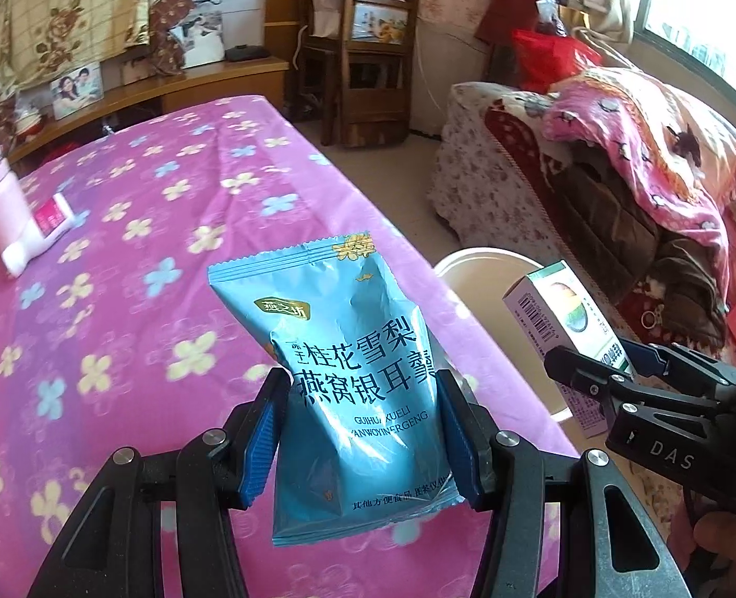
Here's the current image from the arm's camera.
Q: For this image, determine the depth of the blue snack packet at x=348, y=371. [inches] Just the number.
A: 4.3
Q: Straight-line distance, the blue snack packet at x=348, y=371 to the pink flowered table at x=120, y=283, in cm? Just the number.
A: 25.0
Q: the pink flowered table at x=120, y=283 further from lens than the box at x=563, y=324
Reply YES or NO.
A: YES
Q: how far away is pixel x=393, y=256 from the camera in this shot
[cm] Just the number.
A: 28.7
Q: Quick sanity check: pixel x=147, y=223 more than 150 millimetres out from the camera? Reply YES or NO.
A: YES
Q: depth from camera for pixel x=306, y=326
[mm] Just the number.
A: 119
